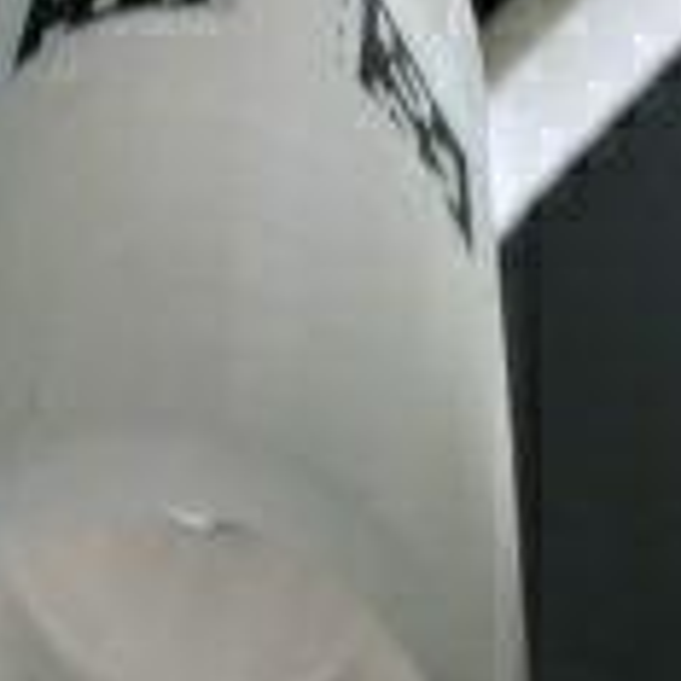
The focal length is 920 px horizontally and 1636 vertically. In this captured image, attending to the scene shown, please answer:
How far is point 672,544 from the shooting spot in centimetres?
30.1

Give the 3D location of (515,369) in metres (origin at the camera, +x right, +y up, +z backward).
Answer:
(0.054, -0.005, -0.281)

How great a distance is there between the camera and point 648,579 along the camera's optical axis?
0.997 feet

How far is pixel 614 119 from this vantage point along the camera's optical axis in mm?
262

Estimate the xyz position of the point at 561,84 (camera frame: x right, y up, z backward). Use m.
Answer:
(0.056, 0.036, -0.226)

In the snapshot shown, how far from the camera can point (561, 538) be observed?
0.298 m

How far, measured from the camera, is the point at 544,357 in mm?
281

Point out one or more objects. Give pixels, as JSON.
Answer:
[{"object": "shade", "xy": [206, 363]}]

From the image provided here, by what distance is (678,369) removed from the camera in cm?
28.4

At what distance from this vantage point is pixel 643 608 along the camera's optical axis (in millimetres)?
307

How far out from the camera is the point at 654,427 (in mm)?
289

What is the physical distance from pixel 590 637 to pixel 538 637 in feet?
0.062
